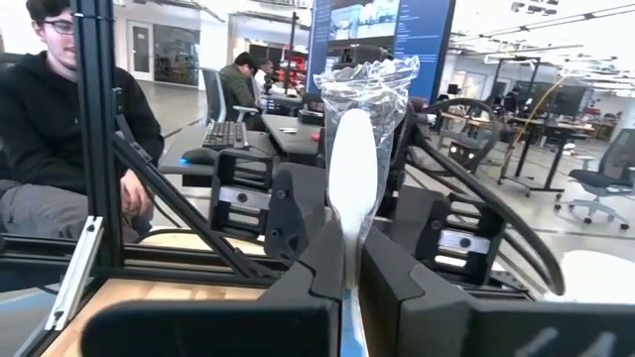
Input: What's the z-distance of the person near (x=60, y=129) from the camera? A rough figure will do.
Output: About 1.0 meters.
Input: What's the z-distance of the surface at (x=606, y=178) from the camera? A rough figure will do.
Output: About 3.6 meters.
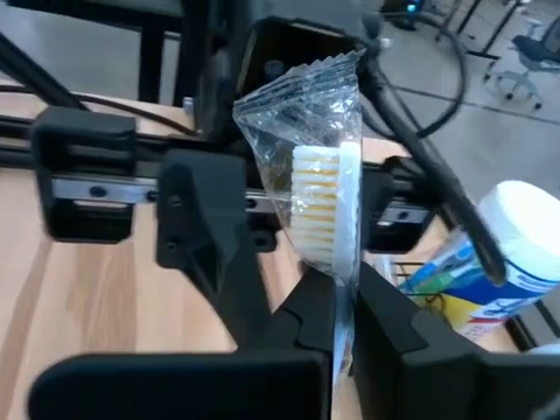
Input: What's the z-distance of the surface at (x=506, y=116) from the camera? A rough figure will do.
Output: About 3.6 meters.
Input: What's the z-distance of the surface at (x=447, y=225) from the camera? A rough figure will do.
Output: About 0.6 meters.
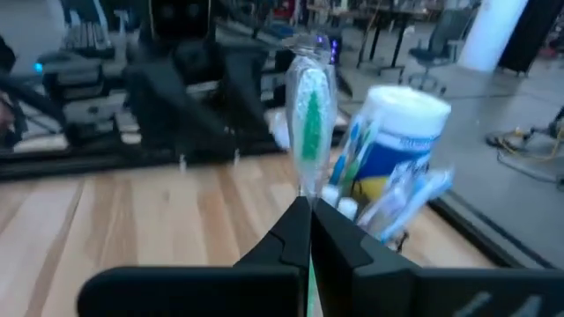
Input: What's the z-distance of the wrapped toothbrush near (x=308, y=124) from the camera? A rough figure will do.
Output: About 0.1 meters.
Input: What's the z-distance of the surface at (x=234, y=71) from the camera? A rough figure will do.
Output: About 0.2 meters.
